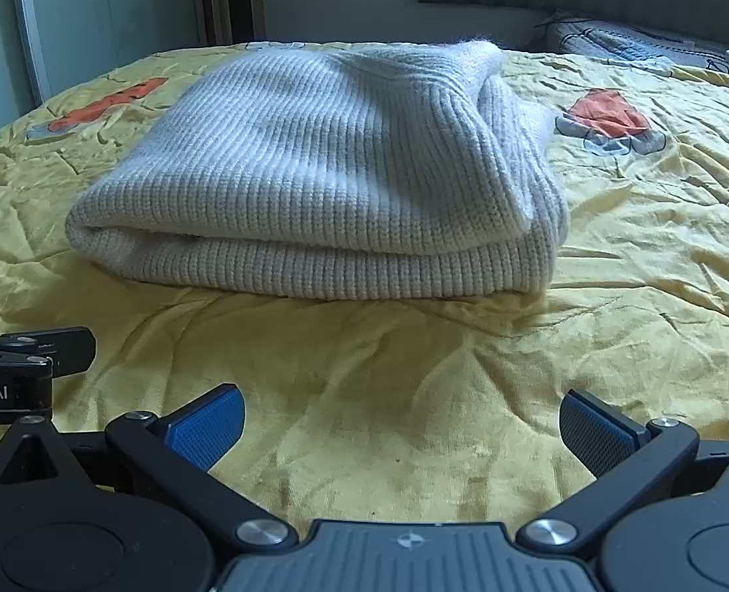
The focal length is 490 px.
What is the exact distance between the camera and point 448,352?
200 millimetres

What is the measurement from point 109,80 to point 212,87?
53.4 centimetres

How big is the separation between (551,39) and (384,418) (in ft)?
4.11

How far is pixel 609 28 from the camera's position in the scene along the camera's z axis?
41.08 inches

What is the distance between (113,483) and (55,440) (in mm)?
15

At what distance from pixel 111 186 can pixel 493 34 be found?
1.45 m

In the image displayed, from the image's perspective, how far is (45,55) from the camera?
87.0 centimetres

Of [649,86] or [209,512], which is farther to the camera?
[649,86]

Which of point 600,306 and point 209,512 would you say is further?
point 600,306

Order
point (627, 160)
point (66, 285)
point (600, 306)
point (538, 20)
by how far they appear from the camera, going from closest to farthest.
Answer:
point (600, 306) < point (66, 285) < point (627, 160) < point (538, 20)

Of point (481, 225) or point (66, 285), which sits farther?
point (66, 285)

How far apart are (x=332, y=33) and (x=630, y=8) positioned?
967mm

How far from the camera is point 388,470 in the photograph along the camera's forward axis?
0.16m

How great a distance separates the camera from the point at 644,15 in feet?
3.82

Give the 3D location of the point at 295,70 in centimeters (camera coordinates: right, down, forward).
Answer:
(-5.0, -15.4, 31.2)

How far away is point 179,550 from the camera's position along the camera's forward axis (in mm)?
53

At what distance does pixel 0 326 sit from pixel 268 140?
0.19 m

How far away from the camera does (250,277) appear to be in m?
0.23

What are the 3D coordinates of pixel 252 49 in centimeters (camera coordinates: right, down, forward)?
(-19.6, -41.0, 74.0)

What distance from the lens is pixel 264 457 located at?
167mm

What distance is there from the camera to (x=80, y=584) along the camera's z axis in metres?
0.04

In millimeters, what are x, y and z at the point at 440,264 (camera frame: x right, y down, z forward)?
(34, -14, 216)

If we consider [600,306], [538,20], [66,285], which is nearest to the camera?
[600,306]
